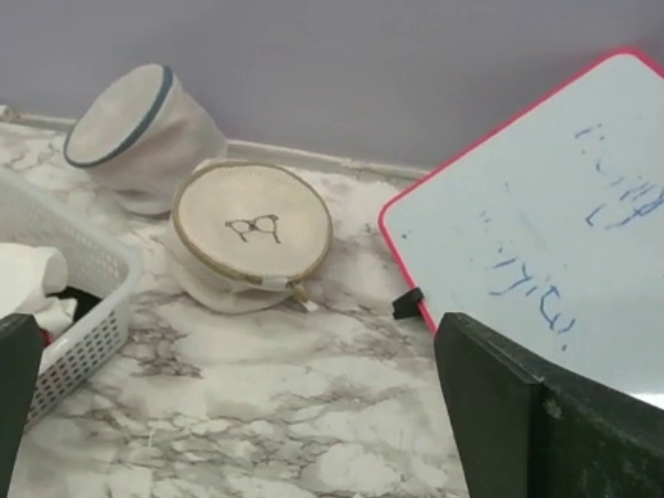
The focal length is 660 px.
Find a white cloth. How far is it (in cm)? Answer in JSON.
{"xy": [143, 136], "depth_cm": 74.5}
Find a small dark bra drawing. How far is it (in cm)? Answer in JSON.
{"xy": [261, 224], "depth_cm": 67.1}
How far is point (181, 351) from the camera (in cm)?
67.1
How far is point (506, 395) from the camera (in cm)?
10.8
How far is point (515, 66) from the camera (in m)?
0.696
